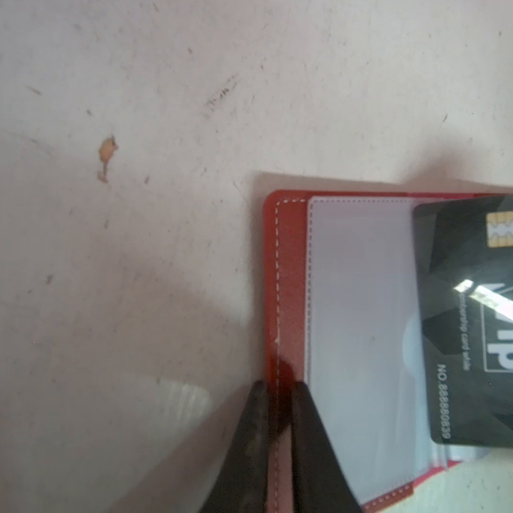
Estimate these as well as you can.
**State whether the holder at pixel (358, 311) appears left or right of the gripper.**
right

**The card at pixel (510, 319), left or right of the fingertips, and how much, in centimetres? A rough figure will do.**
8 centimetres right

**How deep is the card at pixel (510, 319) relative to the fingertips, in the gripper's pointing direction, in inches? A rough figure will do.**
1 inch

